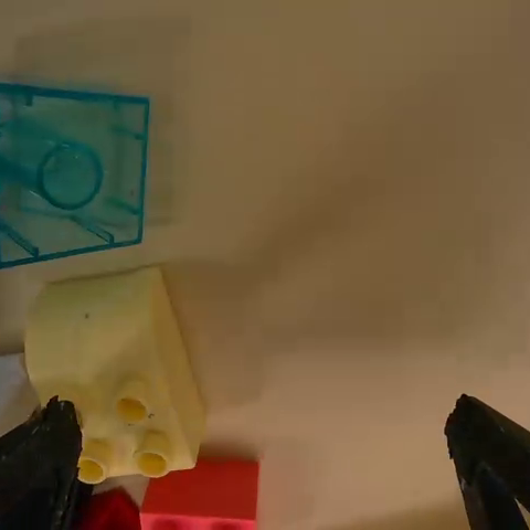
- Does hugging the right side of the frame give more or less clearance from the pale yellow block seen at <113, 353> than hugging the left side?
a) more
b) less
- a
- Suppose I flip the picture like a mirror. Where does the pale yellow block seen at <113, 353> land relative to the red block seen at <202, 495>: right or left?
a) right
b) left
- a
